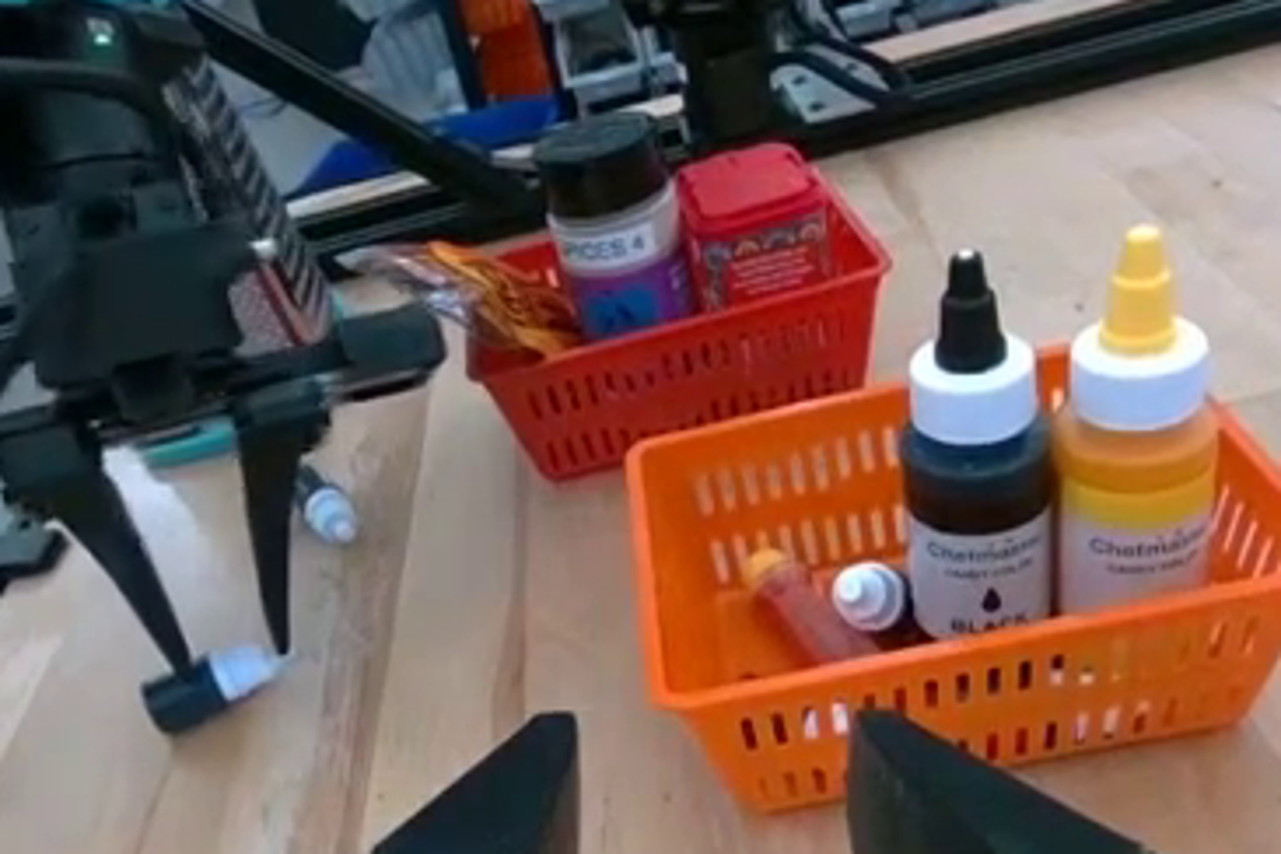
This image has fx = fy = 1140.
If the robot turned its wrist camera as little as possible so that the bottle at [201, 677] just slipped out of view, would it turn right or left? Right.
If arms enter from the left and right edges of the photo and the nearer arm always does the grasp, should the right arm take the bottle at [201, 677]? No.
